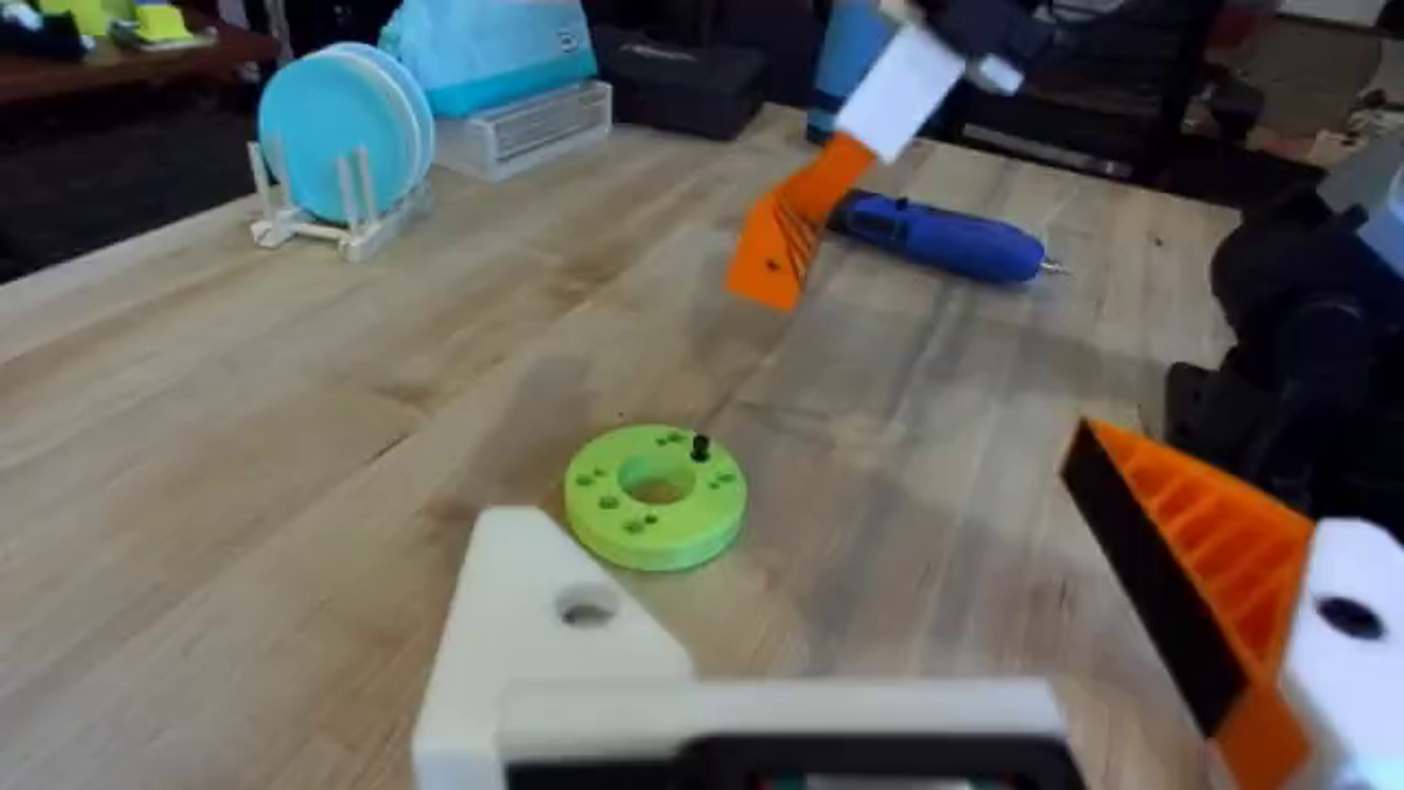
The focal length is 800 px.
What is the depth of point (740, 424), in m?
0.466
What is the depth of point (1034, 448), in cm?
47.2
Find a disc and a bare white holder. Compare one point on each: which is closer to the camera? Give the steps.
Disc: pixel (654, 494), depth ≈ 40.7 cm
Bare white holder: pixel (367, 231), depth ≈ 58.6 cm
Depths: 40.7 < 58.6
Answer: disc
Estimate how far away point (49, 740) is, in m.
0.284
